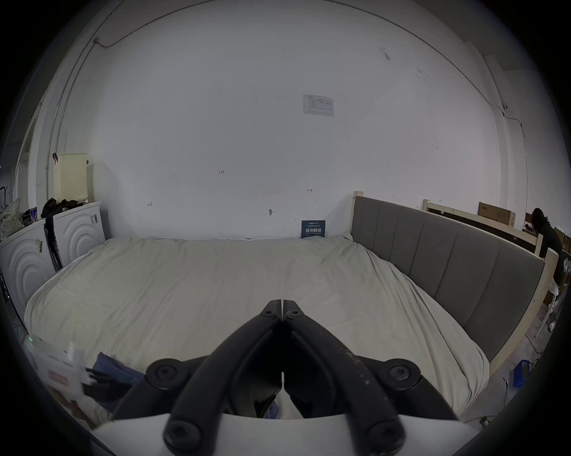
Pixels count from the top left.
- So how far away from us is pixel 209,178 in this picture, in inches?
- Depth: 41.7 in.
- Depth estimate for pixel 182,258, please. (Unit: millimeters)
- It's about 780 mm away.
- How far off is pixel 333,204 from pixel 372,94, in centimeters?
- Approximately 101.5 cm.
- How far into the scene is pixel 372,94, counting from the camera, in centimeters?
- Around 96.7 cm.
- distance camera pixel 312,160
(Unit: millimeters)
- Maybe 1092 mm.
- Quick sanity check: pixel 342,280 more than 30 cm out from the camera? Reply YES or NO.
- YES.
